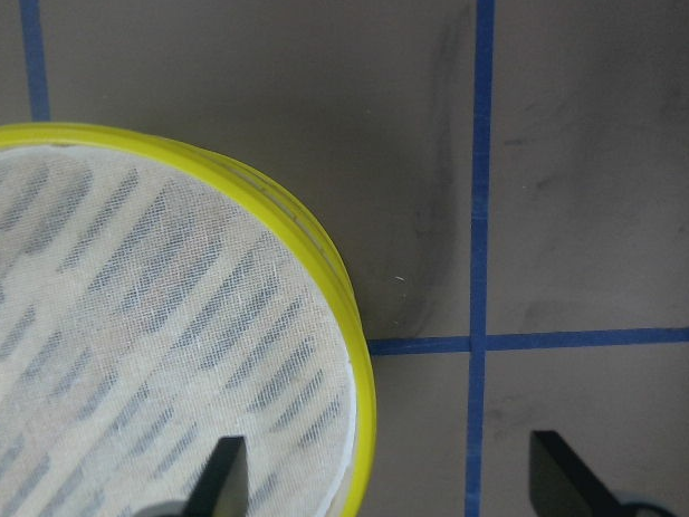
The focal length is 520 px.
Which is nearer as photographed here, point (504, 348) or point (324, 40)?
point (324, 40)

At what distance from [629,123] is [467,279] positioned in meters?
0.129

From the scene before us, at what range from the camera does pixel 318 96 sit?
11.15 inches

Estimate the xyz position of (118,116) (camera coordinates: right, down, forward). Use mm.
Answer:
(-122, -77, 281)

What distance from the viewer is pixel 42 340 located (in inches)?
8.40

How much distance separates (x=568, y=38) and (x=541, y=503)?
248mm

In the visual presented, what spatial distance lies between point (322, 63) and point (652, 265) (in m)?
0.230

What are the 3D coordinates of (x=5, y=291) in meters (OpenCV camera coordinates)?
(-0.137, 0.013, 0.209)

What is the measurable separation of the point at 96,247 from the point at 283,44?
14.7cm

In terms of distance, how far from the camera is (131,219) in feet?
0.671

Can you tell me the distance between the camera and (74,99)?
27.8cm

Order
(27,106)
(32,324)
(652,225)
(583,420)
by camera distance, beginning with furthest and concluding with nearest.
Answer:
1. (583,420)
2. (652,225)
3. (27,106)
4. (32,324)

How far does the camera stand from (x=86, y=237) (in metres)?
0.205

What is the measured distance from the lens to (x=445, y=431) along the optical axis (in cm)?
32.3

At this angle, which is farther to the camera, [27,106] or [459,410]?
[459,410]

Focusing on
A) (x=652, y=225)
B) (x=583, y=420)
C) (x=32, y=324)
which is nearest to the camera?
(x=32, y=324)

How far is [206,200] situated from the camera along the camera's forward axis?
20.3 cm

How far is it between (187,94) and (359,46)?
3.81 inches

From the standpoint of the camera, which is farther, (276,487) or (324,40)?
(324,40)

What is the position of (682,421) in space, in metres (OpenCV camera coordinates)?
(0.219, 0.106, 0.330)

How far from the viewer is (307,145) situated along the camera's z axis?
0.945 ft

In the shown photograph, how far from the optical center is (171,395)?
8.66 inches

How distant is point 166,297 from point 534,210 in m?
0.209
